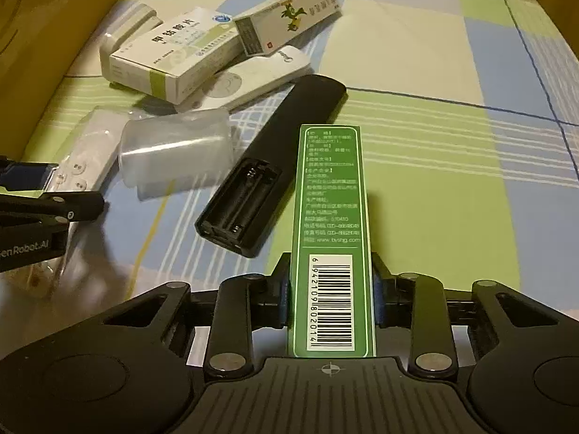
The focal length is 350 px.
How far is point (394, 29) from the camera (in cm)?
34.3
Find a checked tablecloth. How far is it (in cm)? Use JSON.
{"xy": [425, 143], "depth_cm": 24.6}
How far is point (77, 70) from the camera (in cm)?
30.2
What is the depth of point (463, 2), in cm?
40.3
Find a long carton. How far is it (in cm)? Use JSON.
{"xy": [289, 15], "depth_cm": 29.0}
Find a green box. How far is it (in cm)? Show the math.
Position in the image: (331, 227)
Endpoints: (292, 241), (369, 241)
Span in pixels = 369 − 292 = 77 px
Real span ≈ 2.6 cm
Depth = focal length × real span / span in pixels = 350 × 2.6 / 77 = 11.8 cm
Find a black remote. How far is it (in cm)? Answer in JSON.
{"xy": [274, 175], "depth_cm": 21.0}
